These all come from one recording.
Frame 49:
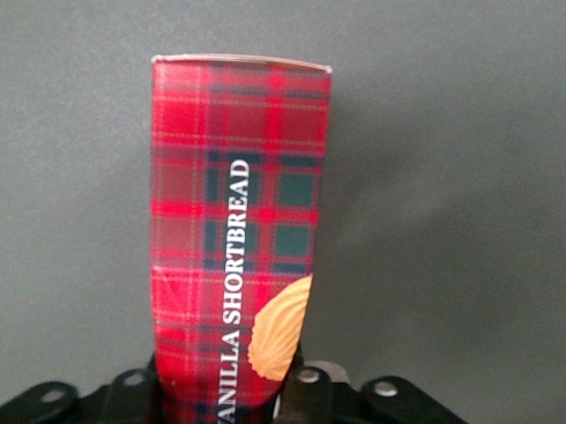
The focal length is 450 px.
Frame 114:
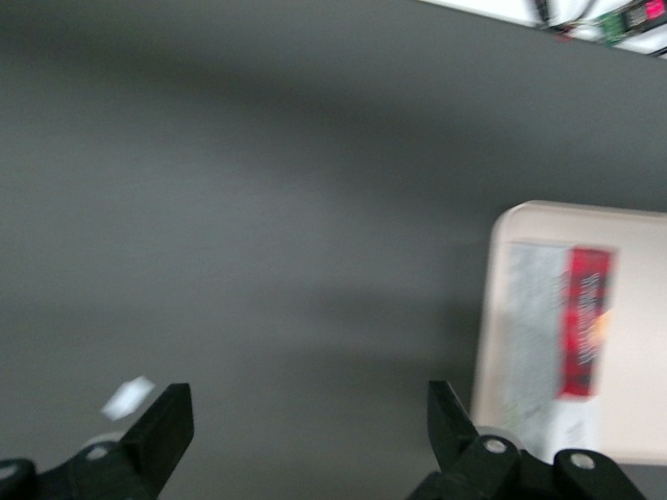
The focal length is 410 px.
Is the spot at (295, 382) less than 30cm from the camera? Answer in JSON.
{"answer": false}

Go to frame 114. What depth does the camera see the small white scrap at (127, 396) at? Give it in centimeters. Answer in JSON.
{"answer_cm": 39.3}

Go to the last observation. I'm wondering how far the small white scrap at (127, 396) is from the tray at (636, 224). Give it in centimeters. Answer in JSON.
{"answer_cm": 55.0}

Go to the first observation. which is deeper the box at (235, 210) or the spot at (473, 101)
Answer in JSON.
{"answer": "spot at (473, 101)"}

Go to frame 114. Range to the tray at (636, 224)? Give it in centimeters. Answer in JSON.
{"answer_cm": 42.5}

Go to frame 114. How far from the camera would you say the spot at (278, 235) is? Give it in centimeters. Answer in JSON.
{"answer_cm": 39.7}

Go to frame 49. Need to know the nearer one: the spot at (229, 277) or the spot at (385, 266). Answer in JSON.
{"answer": "spot at (229, 277)"}

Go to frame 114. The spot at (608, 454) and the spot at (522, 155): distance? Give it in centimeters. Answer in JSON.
{"answer_cm": 33.8}

